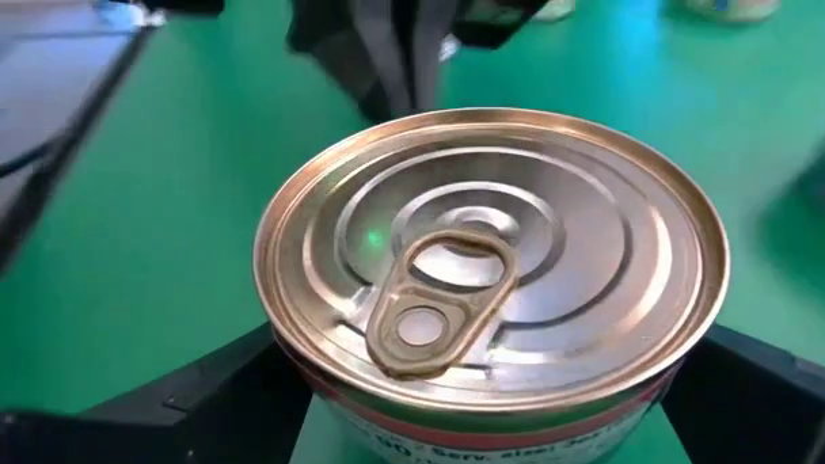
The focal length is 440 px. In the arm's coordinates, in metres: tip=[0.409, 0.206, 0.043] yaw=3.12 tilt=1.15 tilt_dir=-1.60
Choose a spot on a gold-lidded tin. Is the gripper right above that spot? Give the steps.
Gold-lidded tin: at (491, 273)
Where the gripper would land: (483, 320)
Offset right in the image ≈ -0.002 m
Offset up in the image ≈ -0.009 m (measured in the arm's xy plane; from this camera angle, the point appears above the landing spot)
Image right, in the arm's axes = (cos(yaw), sin(yaw)) = (cos(3.12), sin(3.12)) = (-1.000, 0.022)
Image up, in the arm's axes = (-sin(yaw), cos(yaw)) = (-0.022, -1.000)
Move = offset right * image right + offset up * image up = -0.002 * (-1.000, 0.022) + (-0.009) * (-0.022, -1.000) = (0.002, 0.009) m
Goal = tip + move = (0.409, 0.206) + (0.002, 0.009) = (0.411, 0.215) m
Distance to move = sqrt(0.002^2 + 0.009^2) = 0.009 m
Lined up (within 0.02 m)? 0.009 < 0.02, so yes
